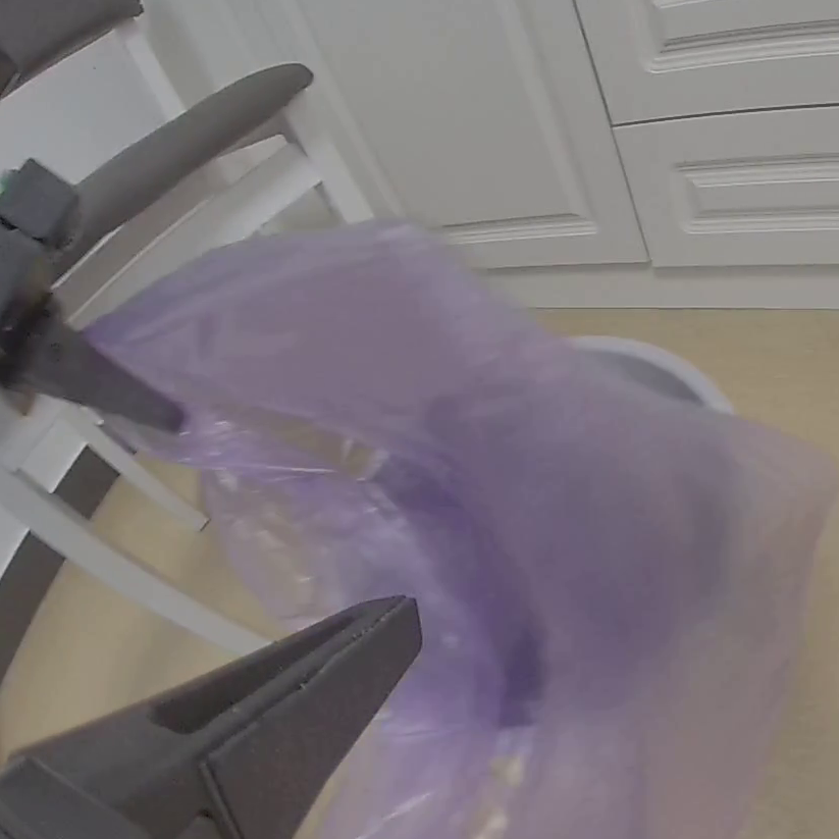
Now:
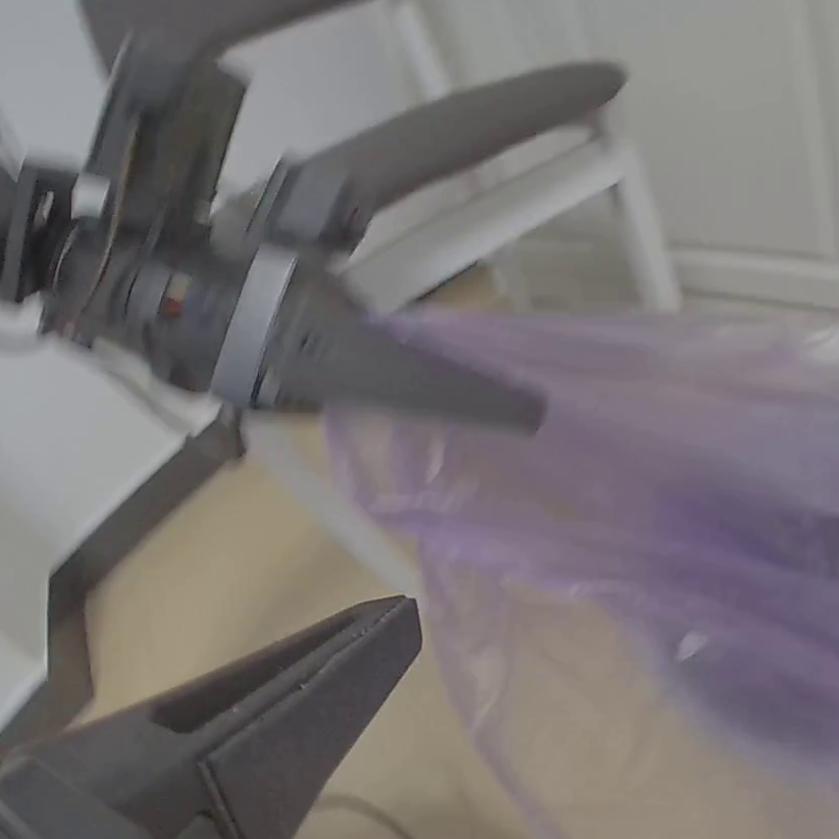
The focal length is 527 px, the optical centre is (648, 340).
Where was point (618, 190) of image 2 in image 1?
[323, 190]
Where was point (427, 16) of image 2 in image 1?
[158, 42]
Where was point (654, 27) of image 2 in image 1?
[369, 13]
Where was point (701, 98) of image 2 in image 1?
[426, 77]
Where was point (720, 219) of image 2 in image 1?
[472, 195]
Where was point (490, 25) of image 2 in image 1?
[224, 38]
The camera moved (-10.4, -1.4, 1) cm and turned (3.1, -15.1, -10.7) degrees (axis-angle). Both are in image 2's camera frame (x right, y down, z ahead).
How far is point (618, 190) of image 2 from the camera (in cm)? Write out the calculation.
Match in image 1: (323, 190)
Lens distortion: too large to triangulate
Estimated depth ≈ 42.9 cm
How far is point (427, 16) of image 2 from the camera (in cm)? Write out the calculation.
Match in image 1: (158, 42)
Lens distortion: too large to triangulate
Estimated depth ≈ 68.7 cm
